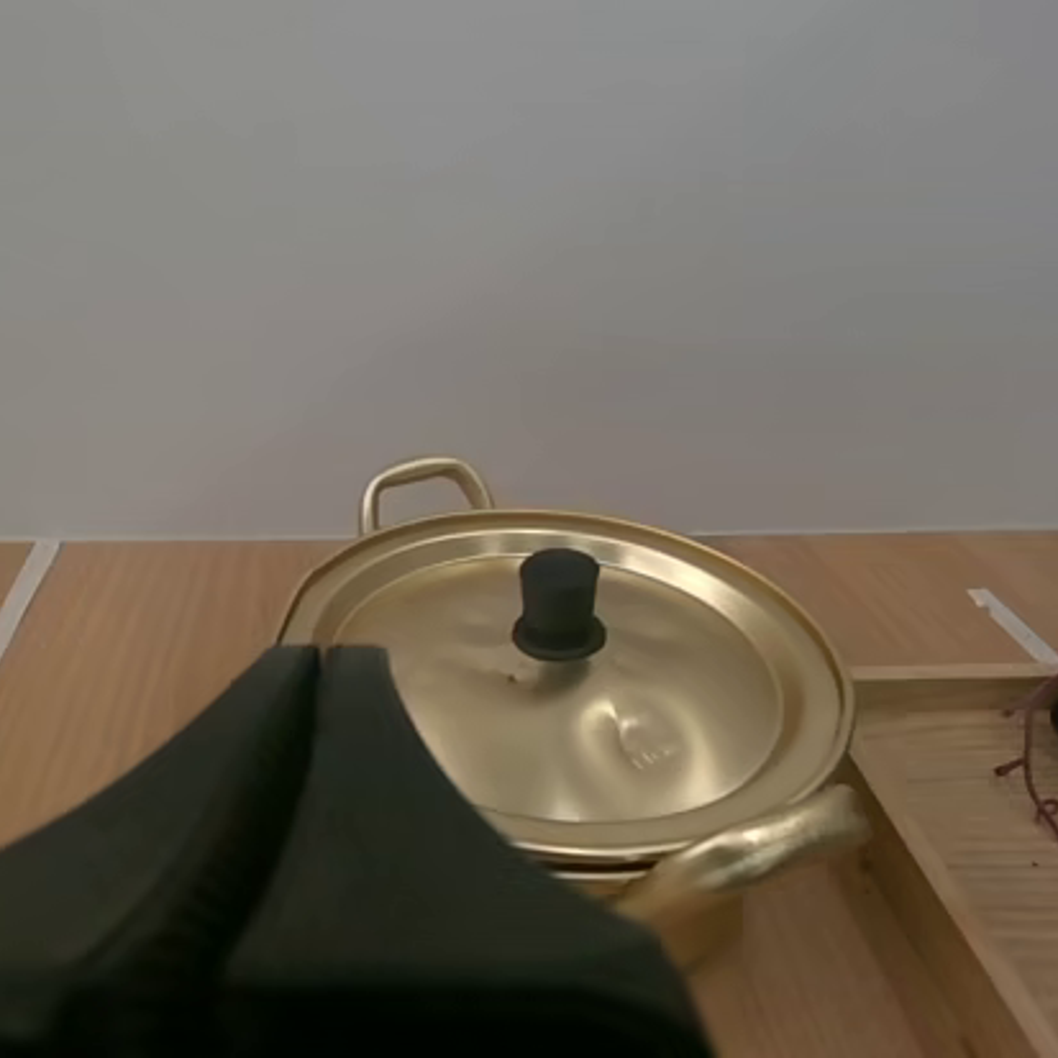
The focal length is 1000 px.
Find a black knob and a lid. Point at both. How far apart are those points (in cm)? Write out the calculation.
Black knob: at (559, 628), depth ≈ 28.5 cm
Lid: at (610, 685), depth ≈ 27.6 cm
Gap across the image ≈ 1.9 cm
Depth gap = 28.5 − 27.6 = 0.9 cm
Straight-line distance = √(gap across the image² + depth gap²) = √(1.9² + 0.9²) = 2.1 cm
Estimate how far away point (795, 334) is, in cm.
47.6
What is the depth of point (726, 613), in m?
0.32
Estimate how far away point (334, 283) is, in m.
0.45
